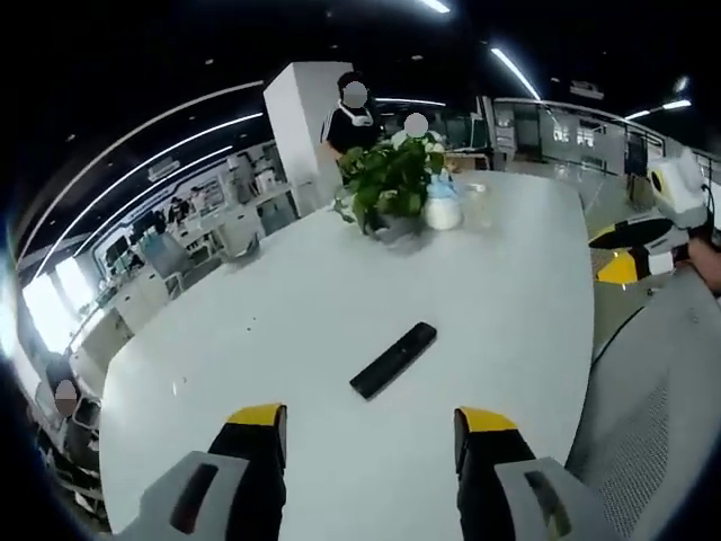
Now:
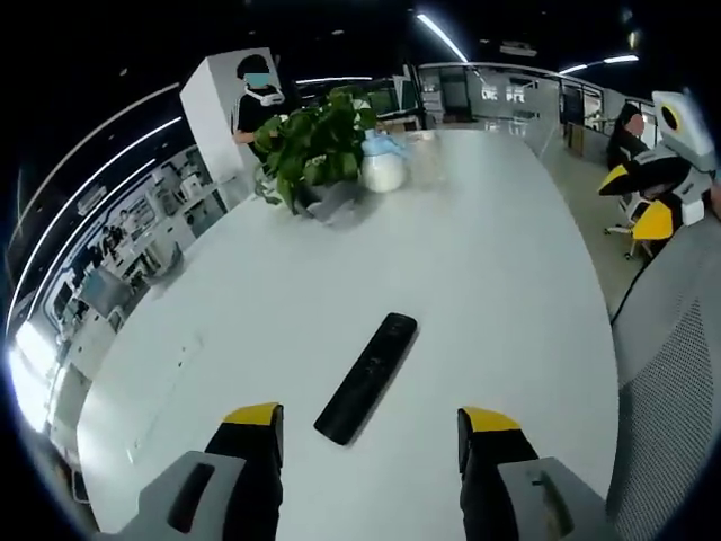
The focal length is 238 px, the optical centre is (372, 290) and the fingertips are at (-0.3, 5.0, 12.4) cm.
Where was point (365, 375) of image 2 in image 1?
[394, 358]
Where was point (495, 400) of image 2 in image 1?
[487, 401]
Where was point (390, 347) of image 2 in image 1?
[414, 344]
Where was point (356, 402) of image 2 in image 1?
[382, 374]
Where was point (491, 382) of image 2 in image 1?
[478, 383]
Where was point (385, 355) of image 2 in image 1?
[409, 349]
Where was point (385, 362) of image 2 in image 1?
[407, 354]
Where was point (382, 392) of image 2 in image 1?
[398, 373]
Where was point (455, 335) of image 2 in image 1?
[462, 346]
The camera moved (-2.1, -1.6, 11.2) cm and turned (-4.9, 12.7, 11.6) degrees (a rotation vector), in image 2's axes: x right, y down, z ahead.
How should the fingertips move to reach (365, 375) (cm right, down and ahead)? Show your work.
Same point in image 1: (394, 358)
Lens distortion: small
Without the rotation = (394, 358) rotated by (4.9, -12.7, -11.6) degrees = (352, 336)
Parallax in y = 336 - 375 = -39 px
Pixels from centre = 336 - 290 = 46 px
Depth = (focal length × move down - pixels from centre × move ahead) / parallax = (238 × (-1.6) - 46 × 11.2) / (-39) = (-380.8 - 515.2) / (-39) = -896 / (-39) = 23.0 cm
Right of the camera ≈ -0.7 cm
Down from the camera ≈ 8.6 cm
Offset = (right, down, depth) - fingertips = (-0.7, 8.6, 23.0) - (-0.3, 5.0, 12.4) = (-0.4, 3.6, 10.6) cm
Between the fingers? no
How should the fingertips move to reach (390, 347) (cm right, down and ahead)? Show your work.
Same point in image 1: (414, 344)
Lens distortion: small
Without the rotation = (414, 344) rotated by (4.9, -12.7, -11.6) degrees = (369, 318)
Parallax in y = 318 - 347 = -29 px
Pixels from centre = 318 - 290 = 28 px
Depth = (focal length × move down - pixels from centre × move ahead) / parallax = (238 × (-1.6) - 28 × 11.2) / (-29) = (-380.8 - 313.6) / (-29) = -694.4 / (-29) = 23.9 cm
Right of the camera ≈ 1.8 cm
Down from the camera ≈ 5.9 cm
Offset = (right, down, depth) - fingertips = (1.8, 5.9, 23.9) - (-0.3, 5.0, 12.4) = (2.1, 0.9, 11.5) cm
Between the fingers? no
